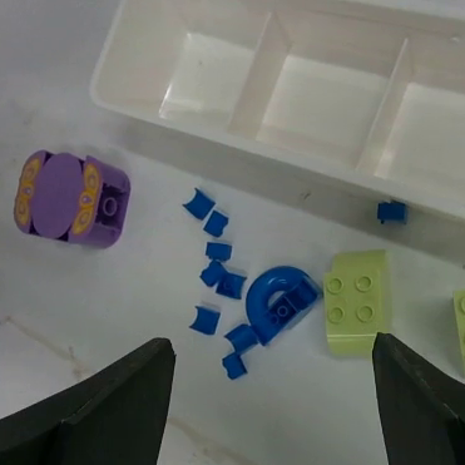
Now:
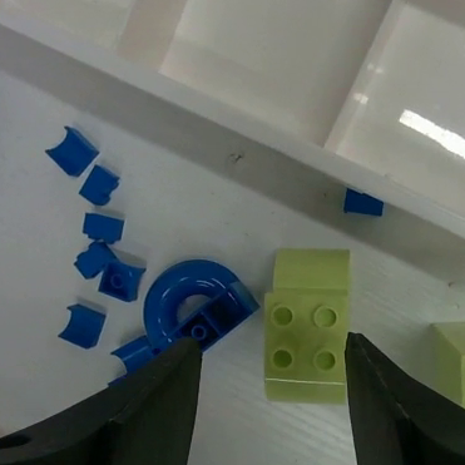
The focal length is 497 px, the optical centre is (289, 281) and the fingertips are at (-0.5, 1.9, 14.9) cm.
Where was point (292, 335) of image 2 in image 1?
[342, 297]
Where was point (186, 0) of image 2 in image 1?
[268, 102]
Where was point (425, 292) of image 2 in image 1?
[445, 274]
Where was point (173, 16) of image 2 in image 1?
[260, 113]
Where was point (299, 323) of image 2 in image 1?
[346, 288]
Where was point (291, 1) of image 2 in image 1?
[333, 93]
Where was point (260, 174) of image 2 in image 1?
[322, 205]
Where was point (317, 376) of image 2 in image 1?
[361, 328]
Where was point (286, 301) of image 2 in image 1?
[336, 274]
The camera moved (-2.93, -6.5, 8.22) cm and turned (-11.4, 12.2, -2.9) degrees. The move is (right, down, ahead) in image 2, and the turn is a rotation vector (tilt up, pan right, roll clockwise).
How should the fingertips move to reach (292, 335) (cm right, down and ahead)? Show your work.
Match in image 1: (342, 297)
Lens distortion: small
With the camera's turn undone = (342, 297) rotated by (11.4, -12.2, 2.9) degrees = (237, 197)
Parallax in y = 197 - 335 = -138 px
Pixels from centre = 197 - 281 = -84 px
Depth = (focal length * move down - pixels from centre * move ahead) / parallax = (497 * (-6.5) - (-84) * 8.22) / (-138) = (-3230.5 - (-690.48)) / (-138) = -2540.02 / (-138) = 18.4 cm
Right of the camera = (x - centre x) * depth / focal length = (292 - 289) * 18.4 / 497 = 0.1 cm
Down from the camera = (y - centre y) * depth / focal length = (335 - 281) * 18.4 / 497 = 2.0 cm
Offset = (right, down, depth) - fingertips = (0.1, 2.0, 18.4) - (-0.5, 1.9, 14.9) = (0.6, 0.1, 3.5) cm
Between the fingers? no
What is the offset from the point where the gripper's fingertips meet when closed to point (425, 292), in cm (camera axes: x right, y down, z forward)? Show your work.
Match in image 1: (445, 274)
Lens distortion: small
With the camera's turn undone = (445, 274) rotated by (11.4, -12.2, 2.9) degrees = (339, 181)
Parallax in y = 181 - 292 = -111 px
Pixels from centre = 181 - 281 = -100 px
Depth = (focal length * move down - pixels from centre * move ahead) / parallax = (497 * (-6.5) - (-100) * 8.22) / (-111) = (-3230.5 - (-822)) / (-111) = -2408.5 / (-111) = 21.7 cm
Right of the camera = (x - centre x) * depth / focal length = (425 - 289) * 21.7 / 497 = 5.9 cm
Down from the camera = (y - centre y) * depth / focal length = (292 - 281) * 21.7 / 497 = 0.5 cm
Offset = (right, down, depth) - fingertips = (5.9, 0.5, 21.7) - (-0.5, 1.9, 14.9) = (6.4, -1.4, 6.8) cm
Between the fingers? no
